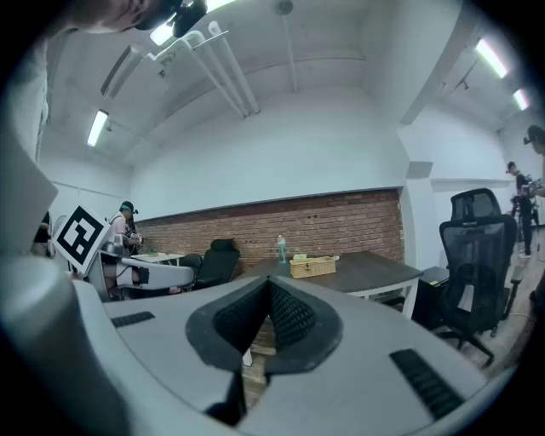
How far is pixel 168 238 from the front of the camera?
1.977 m

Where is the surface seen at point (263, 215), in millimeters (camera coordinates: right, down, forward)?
(-96, 9, 1559)

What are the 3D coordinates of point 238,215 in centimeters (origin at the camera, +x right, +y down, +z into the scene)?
(-42.5, -0.1, 164.3)

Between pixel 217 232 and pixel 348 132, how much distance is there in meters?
2.138

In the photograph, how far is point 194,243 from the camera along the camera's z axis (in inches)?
70.63

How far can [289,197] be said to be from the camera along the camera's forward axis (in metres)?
1.367

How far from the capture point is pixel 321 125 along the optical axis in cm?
134.4

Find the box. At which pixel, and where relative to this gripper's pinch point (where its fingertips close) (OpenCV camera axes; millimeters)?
[312,266], offset (284, 294, 694)

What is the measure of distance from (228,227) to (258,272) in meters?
0.874

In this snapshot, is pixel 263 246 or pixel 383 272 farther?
pixel 263 246

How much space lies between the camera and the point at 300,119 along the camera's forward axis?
1419 millimetres

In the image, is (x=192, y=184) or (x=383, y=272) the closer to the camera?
(x=383, y=272)

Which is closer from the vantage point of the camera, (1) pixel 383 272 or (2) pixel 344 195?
(1) pixel 383 272

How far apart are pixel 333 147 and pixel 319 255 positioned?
48.41 inches

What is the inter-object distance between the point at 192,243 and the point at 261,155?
65.37 inches

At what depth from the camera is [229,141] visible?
64.70 inches

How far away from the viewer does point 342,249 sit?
1290 millimetres

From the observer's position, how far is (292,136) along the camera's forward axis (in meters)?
1.421
